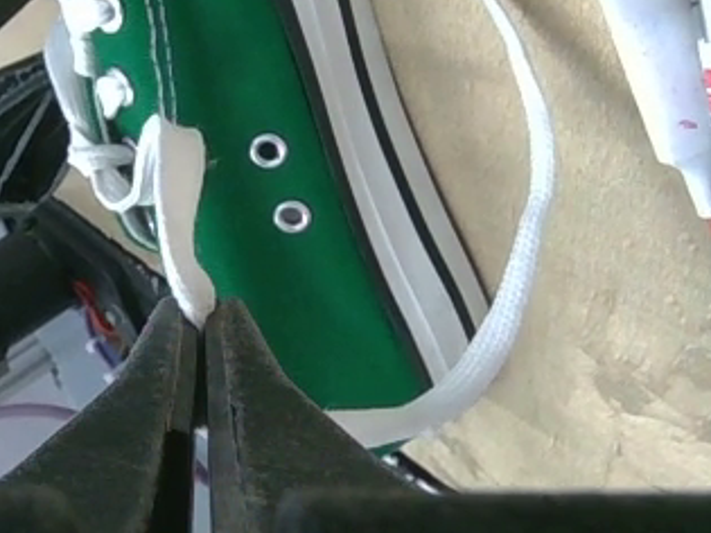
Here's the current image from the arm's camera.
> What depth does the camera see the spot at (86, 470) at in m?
0.079
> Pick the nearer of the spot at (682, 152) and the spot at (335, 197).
spot at (682, 152)
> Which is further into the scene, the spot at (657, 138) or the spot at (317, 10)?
spot at (317, 10)
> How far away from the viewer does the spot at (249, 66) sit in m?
0.203
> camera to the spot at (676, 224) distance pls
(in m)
0.194
